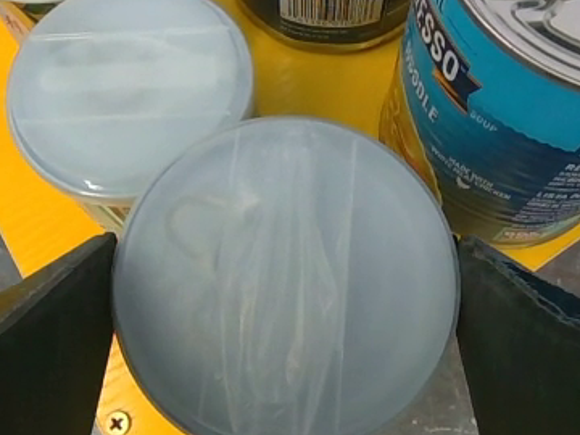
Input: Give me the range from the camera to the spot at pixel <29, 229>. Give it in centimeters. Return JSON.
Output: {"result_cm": 22.9}
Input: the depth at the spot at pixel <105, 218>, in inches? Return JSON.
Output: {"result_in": 7.5}
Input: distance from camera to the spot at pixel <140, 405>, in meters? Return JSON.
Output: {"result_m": 0.209}
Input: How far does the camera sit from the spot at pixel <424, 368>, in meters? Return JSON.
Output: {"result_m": 0.129}
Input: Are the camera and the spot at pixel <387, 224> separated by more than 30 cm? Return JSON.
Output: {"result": false}
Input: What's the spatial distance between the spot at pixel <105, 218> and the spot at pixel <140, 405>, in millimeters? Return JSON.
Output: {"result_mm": 64}
